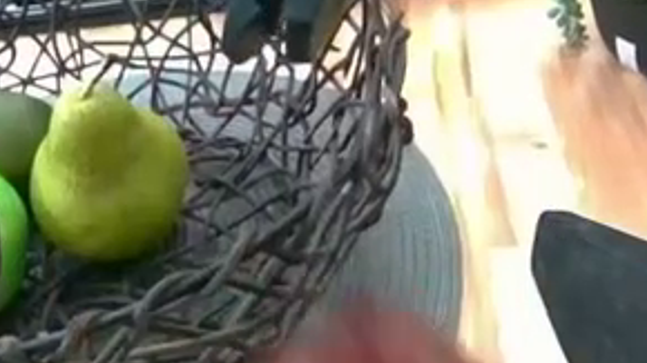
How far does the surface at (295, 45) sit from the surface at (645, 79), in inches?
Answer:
I'd say 14.5 inches.
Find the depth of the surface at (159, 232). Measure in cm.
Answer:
About 33.7 centimeters.
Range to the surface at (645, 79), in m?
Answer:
Close to 0.425 meters.
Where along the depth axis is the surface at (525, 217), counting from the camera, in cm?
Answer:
I'd say 35.3 centimeters.
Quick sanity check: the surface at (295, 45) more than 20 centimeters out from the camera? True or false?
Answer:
False
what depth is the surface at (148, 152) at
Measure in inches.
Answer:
That's 12.9 inches.
